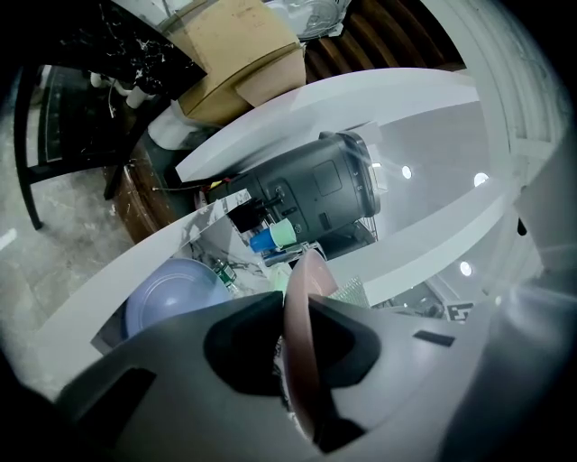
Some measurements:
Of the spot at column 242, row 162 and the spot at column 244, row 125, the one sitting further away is the spot at column 242, row 162.
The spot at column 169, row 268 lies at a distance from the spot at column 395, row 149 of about 448 centimetres.
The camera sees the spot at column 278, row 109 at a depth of 47 centimetres.
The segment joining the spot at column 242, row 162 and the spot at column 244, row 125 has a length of 47 centimetres.
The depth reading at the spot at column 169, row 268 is 21 centimetres.
